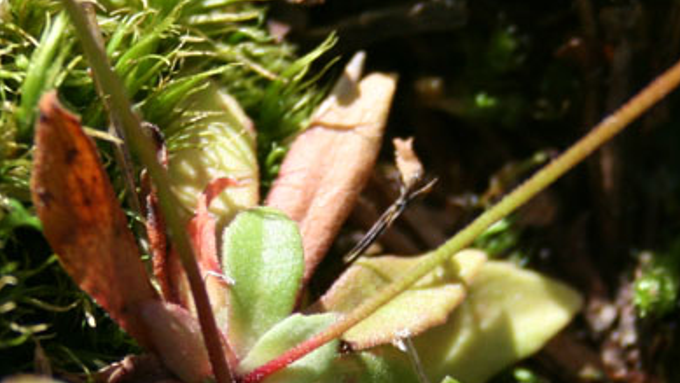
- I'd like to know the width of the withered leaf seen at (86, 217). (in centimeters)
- Around 0.4 centimeters.
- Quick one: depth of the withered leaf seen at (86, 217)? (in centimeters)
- Around 8.0 centimeters.
